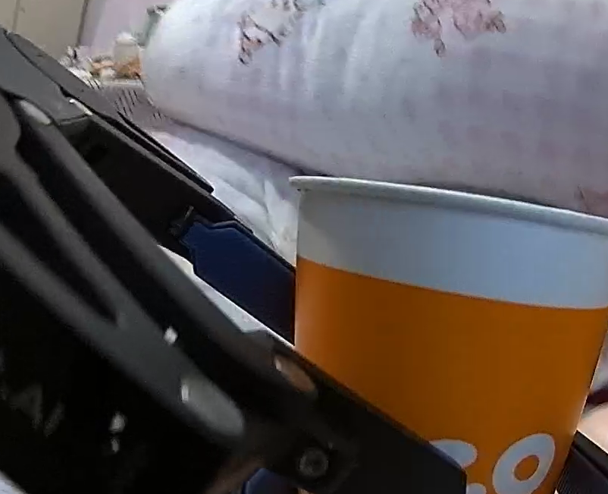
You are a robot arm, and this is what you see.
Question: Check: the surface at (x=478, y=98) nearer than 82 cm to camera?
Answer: Yes

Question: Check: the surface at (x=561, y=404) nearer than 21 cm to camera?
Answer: Yes

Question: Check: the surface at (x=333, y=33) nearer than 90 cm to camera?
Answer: Yes

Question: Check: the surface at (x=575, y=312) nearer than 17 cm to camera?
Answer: Yes

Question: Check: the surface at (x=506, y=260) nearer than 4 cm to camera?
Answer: No

